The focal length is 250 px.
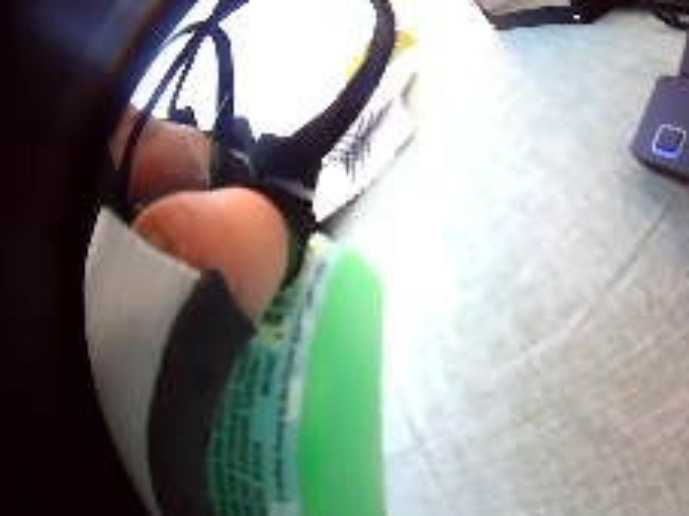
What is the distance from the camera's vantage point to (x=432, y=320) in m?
0.13

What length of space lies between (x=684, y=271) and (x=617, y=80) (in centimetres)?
12.4

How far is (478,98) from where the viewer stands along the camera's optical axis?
0.507 feet

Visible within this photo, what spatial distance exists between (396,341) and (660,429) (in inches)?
5.67

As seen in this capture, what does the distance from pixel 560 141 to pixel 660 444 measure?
5.87 inches

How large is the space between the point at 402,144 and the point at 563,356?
0.737ft

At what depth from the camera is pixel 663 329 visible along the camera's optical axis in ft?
0.09

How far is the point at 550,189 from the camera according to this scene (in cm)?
8.3

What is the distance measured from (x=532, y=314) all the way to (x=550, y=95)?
13.7 centimetres

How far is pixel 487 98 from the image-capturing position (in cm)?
14.5

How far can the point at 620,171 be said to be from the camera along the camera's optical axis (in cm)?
5.2

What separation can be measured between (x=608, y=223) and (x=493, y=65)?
0.640 feet

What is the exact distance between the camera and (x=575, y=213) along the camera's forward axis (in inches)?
2.74

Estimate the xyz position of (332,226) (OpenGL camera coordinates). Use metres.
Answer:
(-0.016, 0.037, -0.305)

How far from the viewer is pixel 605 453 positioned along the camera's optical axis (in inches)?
1.25

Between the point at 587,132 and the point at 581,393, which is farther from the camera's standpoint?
the point at 587,132

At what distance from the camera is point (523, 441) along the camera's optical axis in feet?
0.21

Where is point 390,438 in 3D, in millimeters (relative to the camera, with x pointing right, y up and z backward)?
(15, -111, -130)

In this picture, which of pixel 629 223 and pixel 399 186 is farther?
pixel 399 186

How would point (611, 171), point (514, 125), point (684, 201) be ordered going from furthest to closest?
1. point (514, 125)
2. point (611, 171)
3. point (684, 201)

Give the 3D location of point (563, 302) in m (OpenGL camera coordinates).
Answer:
(0.080, -0.017, -0.067)

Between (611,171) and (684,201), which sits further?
(611,171)

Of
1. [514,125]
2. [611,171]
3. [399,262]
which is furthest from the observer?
[399,262]
